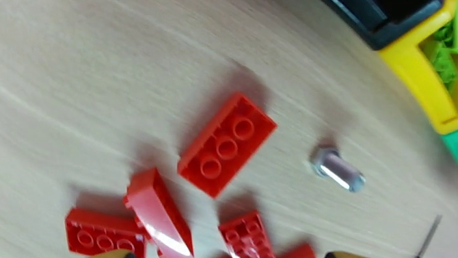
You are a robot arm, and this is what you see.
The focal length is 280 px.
### Moving the metal bolt at pixel <327, 163> horizontally to reach the red lego at pixel <241, 128>: right or left?
Left

### If the fingers spread to 5 centimetres, is the red lego at pixel <241, 128> narrow enough for them?
Yes

